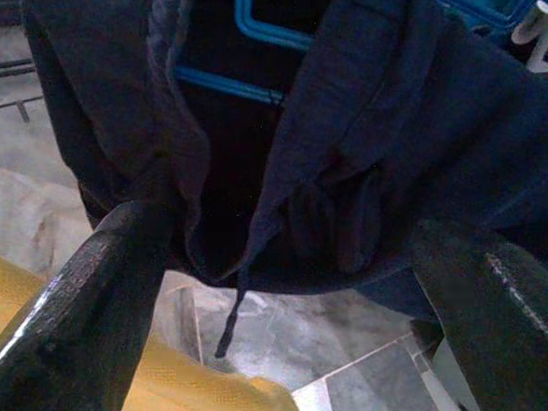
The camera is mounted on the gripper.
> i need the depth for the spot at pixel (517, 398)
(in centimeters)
approx. 6.4 cm
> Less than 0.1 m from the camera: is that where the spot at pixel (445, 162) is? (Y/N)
N
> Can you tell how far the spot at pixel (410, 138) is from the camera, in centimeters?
approx. 20.4 cm
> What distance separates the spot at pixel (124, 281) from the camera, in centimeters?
approx. 6.8 cm
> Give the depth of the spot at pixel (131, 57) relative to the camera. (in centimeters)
approx. 21.6 cm
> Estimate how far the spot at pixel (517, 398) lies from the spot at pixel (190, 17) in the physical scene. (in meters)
approx. 0.207 m
